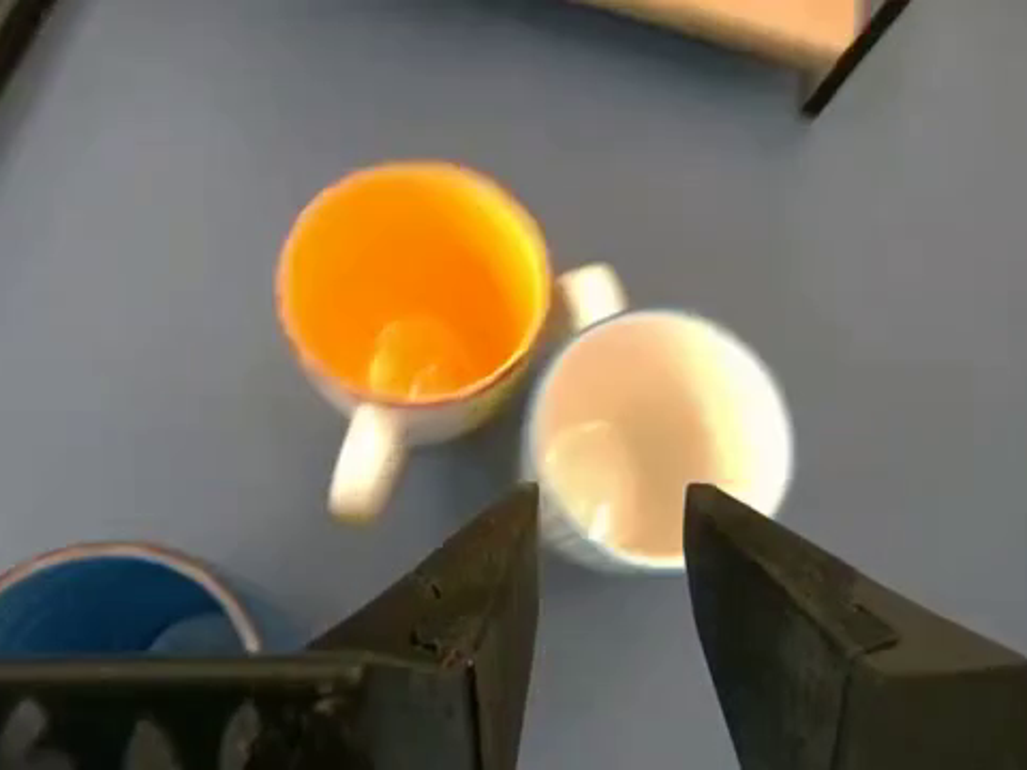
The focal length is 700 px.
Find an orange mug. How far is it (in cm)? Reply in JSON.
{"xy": [414, 259], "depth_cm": 26.2}
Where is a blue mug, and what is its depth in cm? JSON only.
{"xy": [101, 597], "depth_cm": 21.0}
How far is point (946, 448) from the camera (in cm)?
34.3
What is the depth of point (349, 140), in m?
0.345
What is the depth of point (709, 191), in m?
0.369
